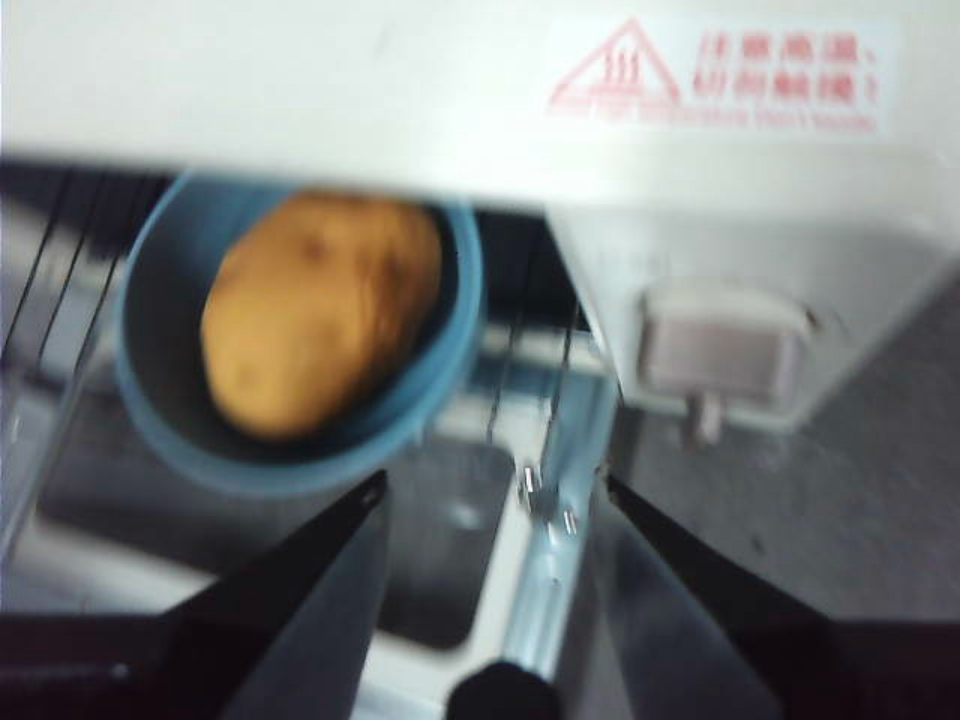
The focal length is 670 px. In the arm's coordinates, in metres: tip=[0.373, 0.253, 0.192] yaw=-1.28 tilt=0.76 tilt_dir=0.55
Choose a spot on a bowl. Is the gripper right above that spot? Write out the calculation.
Bowl: pixel (321, 473)
Where the gripper would land: (571, 547)
Offset right in the picture ≈ -0.061 m
Offset up in the picture ≈ 0.014 m
Picture right, in the arm's axes = (cos(yaw), sin(yaw)) = (cos(-1.28), sin(-1.28)) = (0.287, -0.958)
Picture up, in the arm's axes = (-sin(yaw), cos(yaw)) = (0.958, 0.287)
Move = offset right × picture right + offset up × picture up = -0.061 × (0.287, -0.958) + 0.014 × (0.958, 0.287) = (-0.004, 0.062) m
Target = tip + move = (0.373, 0.253) + (-0.004, 0.062) = (0.369, 0.315) m
Distance to move = √((-0.004)² + 0.062²) = 0.062 m
Lined up (within 0.02 m)? 0.062 ≥ 0.02, so no
